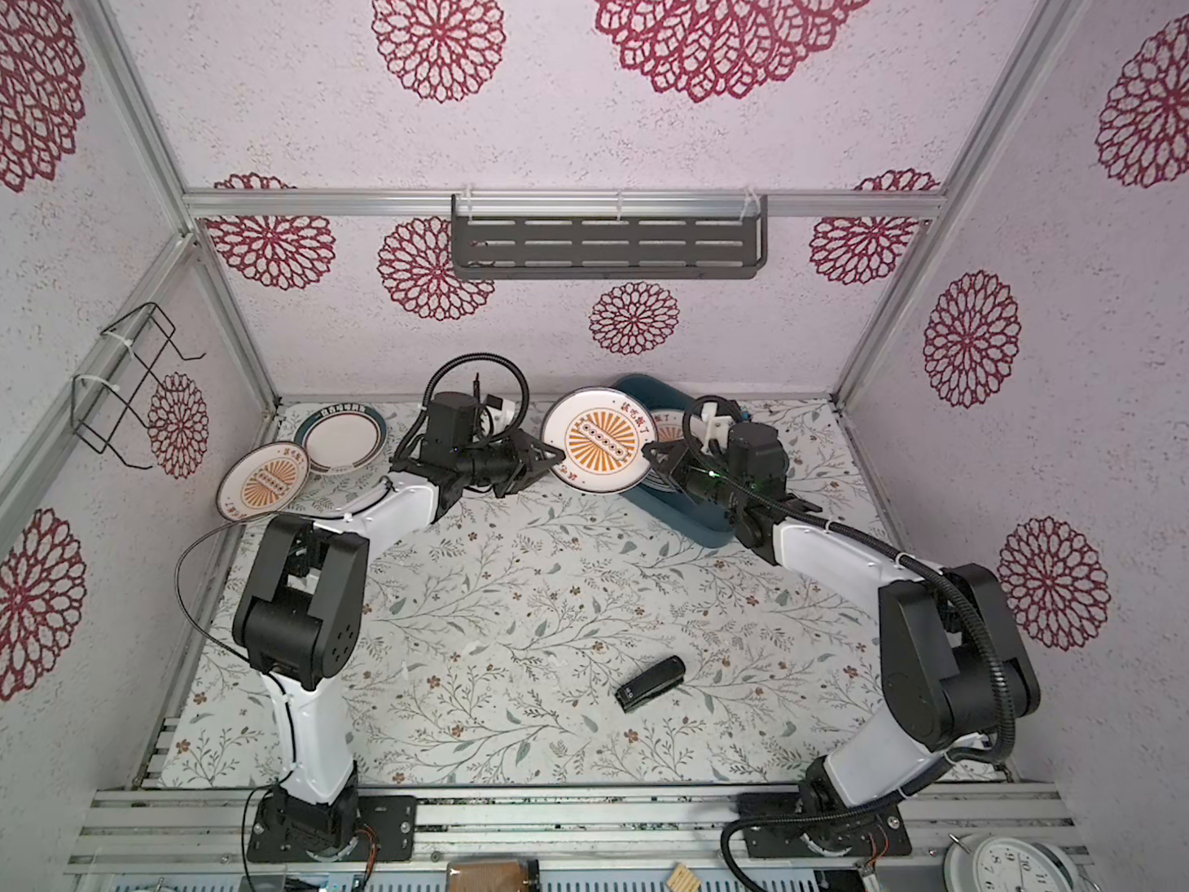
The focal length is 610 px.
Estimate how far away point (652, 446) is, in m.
0.904
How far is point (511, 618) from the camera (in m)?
0.939
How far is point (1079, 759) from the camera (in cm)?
75.5
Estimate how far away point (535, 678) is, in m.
0.880
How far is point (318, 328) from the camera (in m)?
1.150
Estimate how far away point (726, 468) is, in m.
0.761
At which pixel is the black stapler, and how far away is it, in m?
(669, 674), 0.848 m
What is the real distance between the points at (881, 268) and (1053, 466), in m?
0.447
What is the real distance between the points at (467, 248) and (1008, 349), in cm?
83.6
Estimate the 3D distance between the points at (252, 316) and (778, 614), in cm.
105.1
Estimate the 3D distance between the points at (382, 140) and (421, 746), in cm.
86.6
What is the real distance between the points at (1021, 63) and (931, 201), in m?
0.196
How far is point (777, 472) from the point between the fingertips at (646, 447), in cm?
23.0
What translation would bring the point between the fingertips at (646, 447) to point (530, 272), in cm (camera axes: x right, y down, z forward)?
-17.5, -27.4, 2.8
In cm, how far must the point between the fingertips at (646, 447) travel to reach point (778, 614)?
33.7
